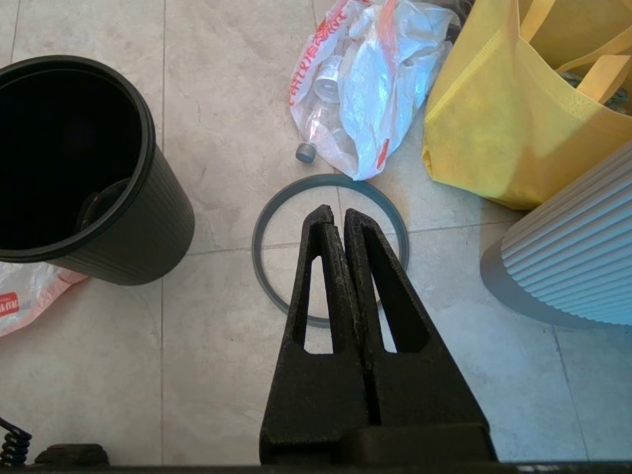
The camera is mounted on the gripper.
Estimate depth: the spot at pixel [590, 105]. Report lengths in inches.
15.9 in or so.
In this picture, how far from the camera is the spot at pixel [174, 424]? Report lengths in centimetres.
Depth: 61.1 cm.
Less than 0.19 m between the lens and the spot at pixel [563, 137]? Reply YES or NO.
NO
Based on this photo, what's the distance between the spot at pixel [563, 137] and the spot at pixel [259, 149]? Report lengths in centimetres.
Looks like 47.0 cm.
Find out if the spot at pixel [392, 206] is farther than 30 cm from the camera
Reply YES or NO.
YES
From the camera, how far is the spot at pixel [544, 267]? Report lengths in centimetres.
Roughly 51.0 cm from the viewpoint.
